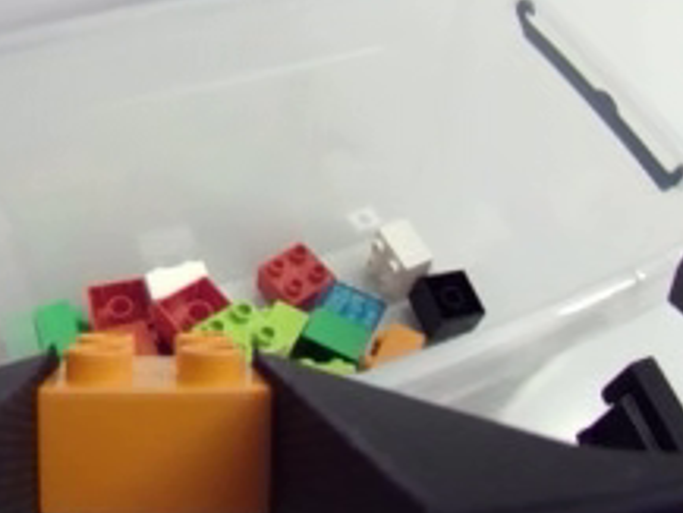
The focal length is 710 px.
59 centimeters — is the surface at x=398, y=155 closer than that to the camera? yep
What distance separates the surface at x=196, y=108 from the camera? 30.9 centimeters
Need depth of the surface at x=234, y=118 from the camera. 32.3 centimeters
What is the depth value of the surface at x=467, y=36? 35.0 centimeters
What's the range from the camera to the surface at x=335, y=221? 41.2 centimeters
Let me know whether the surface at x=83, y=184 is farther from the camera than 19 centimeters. yep
